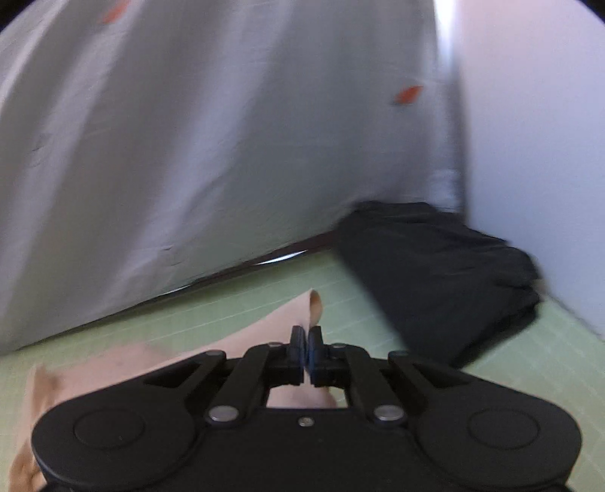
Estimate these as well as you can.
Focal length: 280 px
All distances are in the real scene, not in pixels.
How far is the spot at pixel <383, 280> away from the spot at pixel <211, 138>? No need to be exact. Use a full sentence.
The spot at pixel <383, 280> and the spot at pixel <211, 138> sit about 281 mm from each other.
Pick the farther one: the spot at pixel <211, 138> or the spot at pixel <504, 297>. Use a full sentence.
Seen from the camera, of the spot at pixel <211, 138> and the spot at pixel <504, 297> the further one is the spot at pixel <211, 138>.
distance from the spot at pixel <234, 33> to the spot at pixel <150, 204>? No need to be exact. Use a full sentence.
The distance of the spot at pixel <234, 33> from the spot at pixel <150, 204> is about 264 mm.
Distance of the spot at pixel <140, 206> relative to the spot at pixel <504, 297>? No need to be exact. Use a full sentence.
The spot at pixel <140, 206> lies at a distance from the spot at pixel <504, 297> of about 492 mm.
